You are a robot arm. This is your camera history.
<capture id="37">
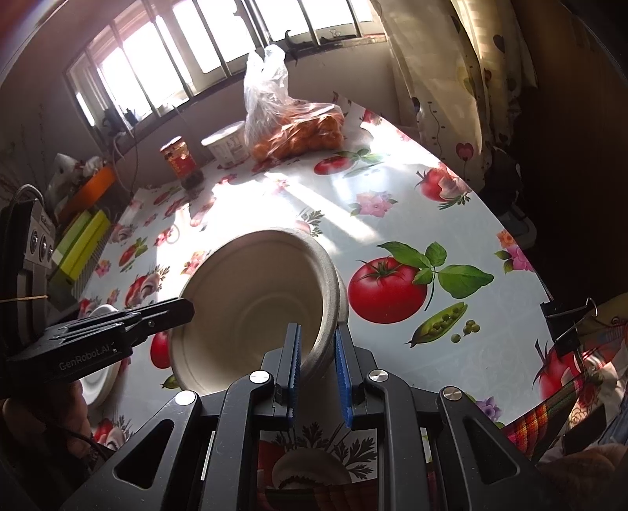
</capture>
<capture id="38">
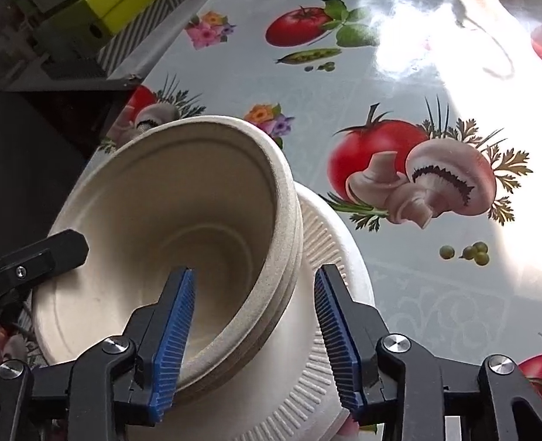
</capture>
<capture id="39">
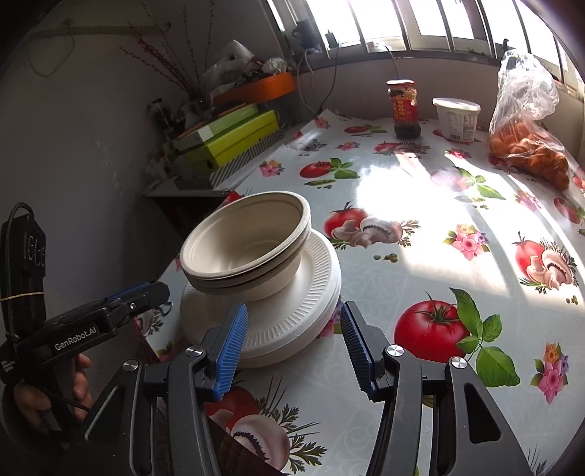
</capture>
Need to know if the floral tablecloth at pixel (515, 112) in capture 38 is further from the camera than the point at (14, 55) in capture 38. No
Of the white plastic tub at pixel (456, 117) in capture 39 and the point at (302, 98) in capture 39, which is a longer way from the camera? The point at (302, 98) in capture 39, by depth.
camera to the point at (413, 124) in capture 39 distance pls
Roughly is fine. About 40 cm from the camera.
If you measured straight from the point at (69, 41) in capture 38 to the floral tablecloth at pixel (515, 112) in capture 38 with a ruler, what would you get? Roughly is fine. They're about 59 cm apart.
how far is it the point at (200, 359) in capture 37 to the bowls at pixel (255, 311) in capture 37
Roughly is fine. About 6 cm.
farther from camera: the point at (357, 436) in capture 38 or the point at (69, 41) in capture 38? The point at (69, 41) in capture 38, by depth.
